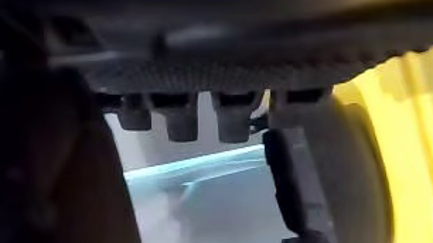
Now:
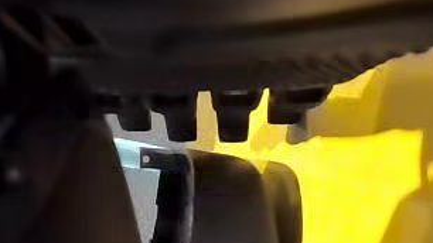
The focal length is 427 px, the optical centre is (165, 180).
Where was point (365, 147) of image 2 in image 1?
hidden
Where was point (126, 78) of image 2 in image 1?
on the gripper
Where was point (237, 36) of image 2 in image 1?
on the gripper
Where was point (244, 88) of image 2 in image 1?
on the gripper
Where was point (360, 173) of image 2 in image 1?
hidden
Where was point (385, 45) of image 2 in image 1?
on the gripper
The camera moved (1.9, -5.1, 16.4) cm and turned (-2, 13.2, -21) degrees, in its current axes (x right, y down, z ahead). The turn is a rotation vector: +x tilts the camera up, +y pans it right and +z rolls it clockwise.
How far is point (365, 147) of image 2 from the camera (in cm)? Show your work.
Match in image 1: hidden, so can't triangulate
Depth by eye ≈ 13.2 cm
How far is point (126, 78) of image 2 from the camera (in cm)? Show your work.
Match in image 1: it moves with the camera, so can't triangulate
Depth by eye ≈ 7.7 cm
